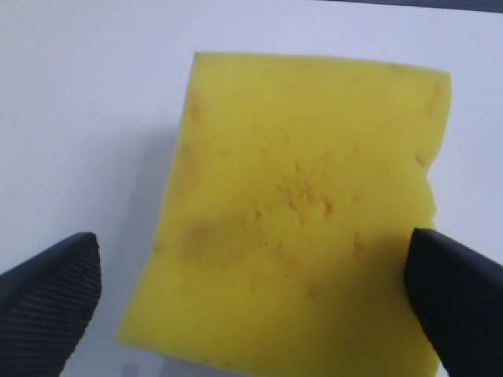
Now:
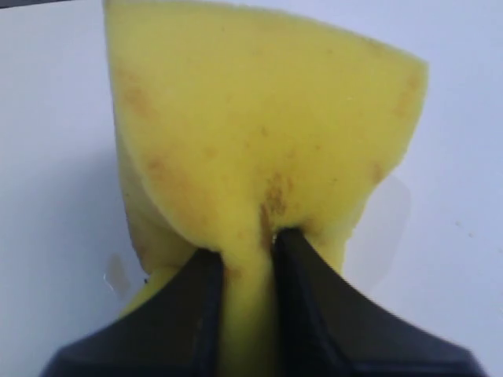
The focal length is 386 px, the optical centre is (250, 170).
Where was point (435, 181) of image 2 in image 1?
[498, 218]
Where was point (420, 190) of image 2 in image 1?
[483, 223]
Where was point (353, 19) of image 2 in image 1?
[434, 59]
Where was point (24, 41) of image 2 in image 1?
[119, 24]
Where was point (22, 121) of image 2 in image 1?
[112, 99]
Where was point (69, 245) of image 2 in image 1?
[150, 219]
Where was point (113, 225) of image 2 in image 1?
hidden
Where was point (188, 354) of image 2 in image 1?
on the gripper
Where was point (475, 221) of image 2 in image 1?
out of view
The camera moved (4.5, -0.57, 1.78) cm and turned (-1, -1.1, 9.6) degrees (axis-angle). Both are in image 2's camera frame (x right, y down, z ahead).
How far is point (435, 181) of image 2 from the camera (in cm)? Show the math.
In image 1: (498, 218)
Lens distortion: small
With the camera's turn undone = (498, 218) rotated by (1, 1.1, -9.6) degrees = (512, 169)
Parallax in x = 512 - 435 = 77 px
Pixels from centre = 512 - 250 = 262 px
Depth = (focal length * move right - pixels from centre * move ahead) / parallax = (386 * 4.5 - 262 * 1.78) / 77 = (1737 - 466.36) / 77 = 1270.64 / 77 = 16.5 cm
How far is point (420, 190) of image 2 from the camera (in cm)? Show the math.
In image 1: (483, 223)
Lens distortion: small
With the camera's turn undone = (483, 223) rotated by (1, 1.1, -9.6) degrees = (498, 176)
Parallax in x = 498 - 420 = 78 px
Pixels from centre = 498 - 250 = 248 px
Depth = (focal length * move right - pixels from centre * move ahead) / parallax = (386 * 4.5 - 248 * 1.78) / 78 = (1737 - 441.44) / 78 = 1295.56 / 78 = 16.6 cm
